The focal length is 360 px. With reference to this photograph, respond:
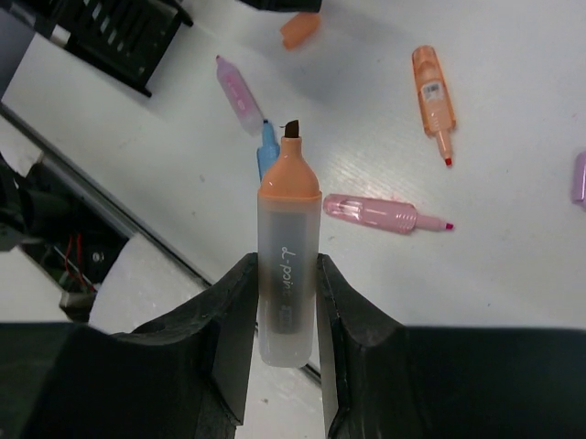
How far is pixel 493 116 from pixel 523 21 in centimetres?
8.8

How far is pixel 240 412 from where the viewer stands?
102 millimetres

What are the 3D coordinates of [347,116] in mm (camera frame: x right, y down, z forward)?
(46, -99, 354)

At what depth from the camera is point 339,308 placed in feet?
0.292

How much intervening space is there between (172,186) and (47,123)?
247mm

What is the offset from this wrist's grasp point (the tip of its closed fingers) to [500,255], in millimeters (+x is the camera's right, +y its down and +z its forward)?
(171, 13, 146)

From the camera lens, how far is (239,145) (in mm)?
391

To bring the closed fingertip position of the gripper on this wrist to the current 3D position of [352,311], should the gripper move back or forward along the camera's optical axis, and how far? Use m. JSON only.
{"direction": "back", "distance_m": 0.062}

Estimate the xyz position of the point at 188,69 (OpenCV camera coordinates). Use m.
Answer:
(-0.135, -0.177, 0.428)

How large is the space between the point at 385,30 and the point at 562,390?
1.255 ft

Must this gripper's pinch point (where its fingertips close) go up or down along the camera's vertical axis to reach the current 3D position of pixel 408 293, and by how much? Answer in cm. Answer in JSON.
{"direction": "down", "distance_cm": 4.8}

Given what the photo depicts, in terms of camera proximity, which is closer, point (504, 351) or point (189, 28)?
point (504, 351)

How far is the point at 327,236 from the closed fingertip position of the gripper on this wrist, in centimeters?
20.0

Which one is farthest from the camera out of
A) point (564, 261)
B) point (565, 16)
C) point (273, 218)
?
point (565, 16)

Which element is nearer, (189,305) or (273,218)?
(189,305)

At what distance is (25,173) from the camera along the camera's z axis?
0.496m

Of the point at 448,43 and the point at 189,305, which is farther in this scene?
the point at 448,43

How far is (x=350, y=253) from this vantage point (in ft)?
1.106

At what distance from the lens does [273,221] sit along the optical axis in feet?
0.433

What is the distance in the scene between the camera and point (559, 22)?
0.301 m

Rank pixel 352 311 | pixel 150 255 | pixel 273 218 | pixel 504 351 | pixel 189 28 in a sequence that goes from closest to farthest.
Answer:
pixel 504 351, pixel 352 311, pixel 273 218, pixel 150 255, pixel 189 28

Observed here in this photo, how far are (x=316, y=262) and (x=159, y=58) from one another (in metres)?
0.412

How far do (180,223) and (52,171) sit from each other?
0.224m

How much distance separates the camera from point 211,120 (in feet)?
1.338

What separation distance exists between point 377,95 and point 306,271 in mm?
259

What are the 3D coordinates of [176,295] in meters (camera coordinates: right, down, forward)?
(-0.135, 0.086, 0.389)

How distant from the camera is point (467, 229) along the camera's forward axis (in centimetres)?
30.6
